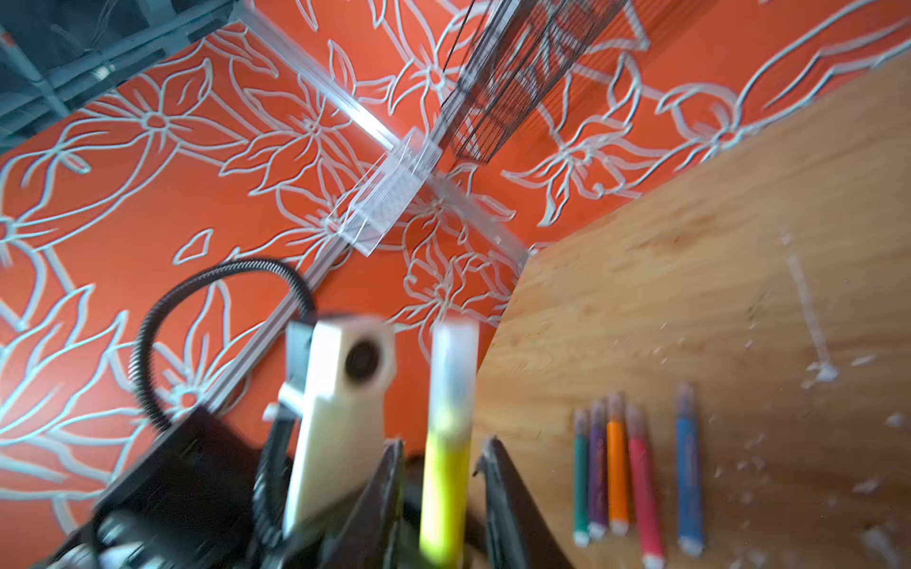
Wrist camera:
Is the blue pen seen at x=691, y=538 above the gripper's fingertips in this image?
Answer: No.
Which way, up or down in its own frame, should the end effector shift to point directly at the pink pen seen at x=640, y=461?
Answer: Down.
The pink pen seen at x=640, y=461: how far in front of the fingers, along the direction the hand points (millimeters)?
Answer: About 137 millimeters.
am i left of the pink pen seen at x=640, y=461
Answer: Yes.
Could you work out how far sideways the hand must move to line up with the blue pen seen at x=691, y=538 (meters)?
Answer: Right: 0.19 meters.
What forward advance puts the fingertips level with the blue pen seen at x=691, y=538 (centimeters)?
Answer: About 7 centimeters.
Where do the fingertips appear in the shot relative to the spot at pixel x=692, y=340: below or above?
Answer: Below.
